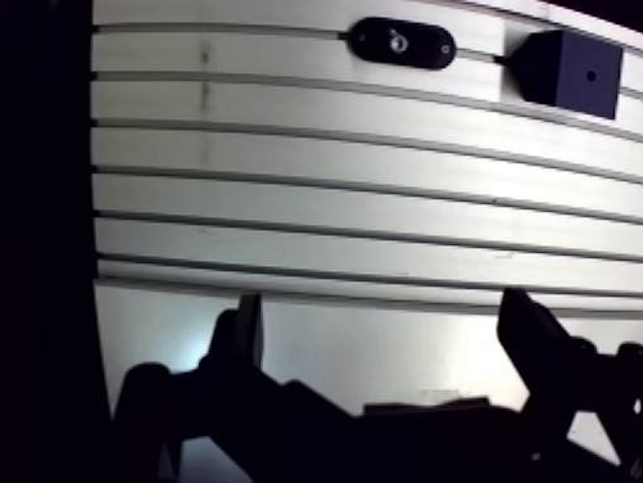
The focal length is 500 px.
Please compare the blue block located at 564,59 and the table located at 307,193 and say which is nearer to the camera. the blue block
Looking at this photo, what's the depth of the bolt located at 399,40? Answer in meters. 0.437 meters
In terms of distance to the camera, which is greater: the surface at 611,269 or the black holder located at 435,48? the surface at 611,269
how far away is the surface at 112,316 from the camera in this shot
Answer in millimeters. 526 millimeters
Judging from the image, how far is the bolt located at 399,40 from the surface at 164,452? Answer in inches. 17.0 inches
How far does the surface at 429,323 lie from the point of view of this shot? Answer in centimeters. 55.1 centimeters
